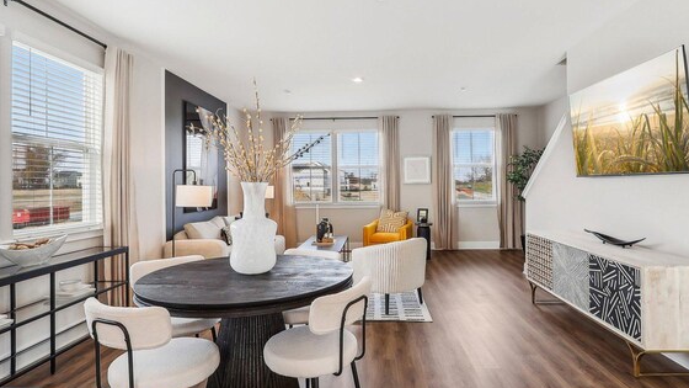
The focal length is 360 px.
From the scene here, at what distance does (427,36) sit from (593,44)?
162cm

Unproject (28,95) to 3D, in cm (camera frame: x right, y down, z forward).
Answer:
(-240, -75, 288)

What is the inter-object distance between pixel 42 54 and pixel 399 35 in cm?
301

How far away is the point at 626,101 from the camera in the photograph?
266 cm

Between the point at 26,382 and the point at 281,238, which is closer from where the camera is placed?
the point at 26,382

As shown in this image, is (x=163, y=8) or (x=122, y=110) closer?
(x=163, y=8)

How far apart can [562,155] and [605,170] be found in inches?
34.3

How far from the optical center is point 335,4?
2.92m

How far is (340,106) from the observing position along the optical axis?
668cm

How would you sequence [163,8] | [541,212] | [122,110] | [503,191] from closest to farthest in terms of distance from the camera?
[163,8]
[122,110]
[541,212]
[503,191]

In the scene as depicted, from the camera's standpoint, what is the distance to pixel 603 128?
9.74 ft

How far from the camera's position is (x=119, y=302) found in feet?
11.6

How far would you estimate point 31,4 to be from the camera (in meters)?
2.87

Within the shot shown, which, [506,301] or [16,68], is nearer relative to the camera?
[16,68]

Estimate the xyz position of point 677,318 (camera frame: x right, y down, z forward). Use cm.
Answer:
(210, 78, 216)

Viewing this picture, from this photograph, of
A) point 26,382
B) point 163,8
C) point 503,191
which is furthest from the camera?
point 503,191

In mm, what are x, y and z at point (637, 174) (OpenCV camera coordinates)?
(2301, -155, 2688)

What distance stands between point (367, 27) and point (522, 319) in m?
3.12

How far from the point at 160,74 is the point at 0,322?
311 centimetres

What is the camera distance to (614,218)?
3077 mm

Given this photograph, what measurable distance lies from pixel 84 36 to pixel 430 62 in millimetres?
3477

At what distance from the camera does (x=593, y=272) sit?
2702 mm

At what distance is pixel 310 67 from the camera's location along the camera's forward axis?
4472 millimetres
